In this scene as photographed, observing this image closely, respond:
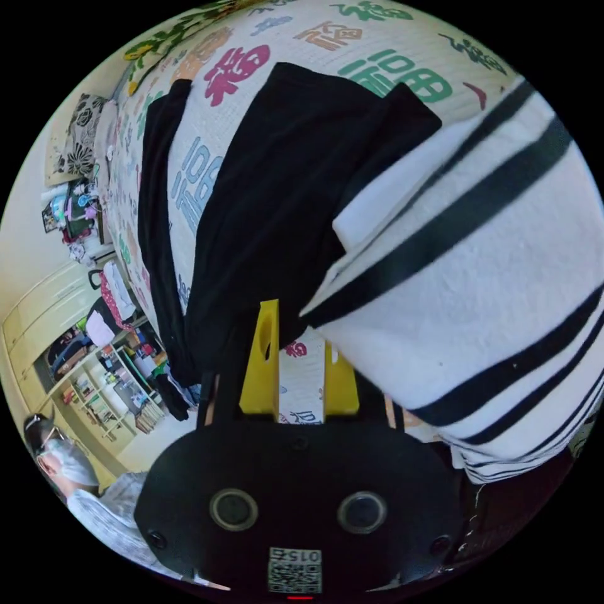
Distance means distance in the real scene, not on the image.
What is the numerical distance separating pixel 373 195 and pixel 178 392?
2.923 ft

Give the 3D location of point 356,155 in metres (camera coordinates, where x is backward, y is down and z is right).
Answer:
(-0.092, -0.102, 0.035)

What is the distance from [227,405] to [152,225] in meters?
0.375

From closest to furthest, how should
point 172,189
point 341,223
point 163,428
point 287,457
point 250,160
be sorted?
point 287,457 → point 341,223 → point 250,160 → point 172,189 → point 163,428

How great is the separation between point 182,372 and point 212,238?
0.560 metres

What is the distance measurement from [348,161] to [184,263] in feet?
0.986

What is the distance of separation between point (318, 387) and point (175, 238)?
352 mm

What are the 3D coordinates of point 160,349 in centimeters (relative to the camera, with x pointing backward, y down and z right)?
(-193.3, 59.3, -199.0)

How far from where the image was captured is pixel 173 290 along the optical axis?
12.73 inches

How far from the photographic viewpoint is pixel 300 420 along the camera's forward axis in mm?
363

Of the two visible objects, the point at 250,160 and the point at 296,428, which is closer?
the point at 296,428

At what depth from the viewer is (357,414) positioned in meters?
0.058

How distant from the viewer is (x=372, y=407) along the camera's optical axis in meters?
0.059

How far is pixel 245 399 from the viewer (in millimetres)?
62

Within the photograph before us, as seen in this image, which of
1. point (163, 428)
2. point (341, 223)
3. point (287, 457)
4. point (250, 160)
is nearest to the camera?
point (287, 457)

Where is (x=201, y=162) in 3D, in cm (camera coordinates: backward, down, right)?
(-16.1, -18.5, -13.4)

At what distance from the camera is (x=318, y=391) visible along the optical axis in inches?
10.70

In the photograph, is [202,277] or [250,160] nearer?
[250,160]

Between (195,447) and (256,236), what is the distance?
173 millimetres

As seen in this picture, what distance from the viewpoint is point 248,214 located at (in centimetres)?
16.0

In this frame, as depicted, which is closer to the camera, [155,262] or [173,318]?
[155,262]

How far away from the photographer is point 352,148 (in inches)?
3.53

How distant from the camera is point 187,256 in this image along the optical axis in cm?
25.5
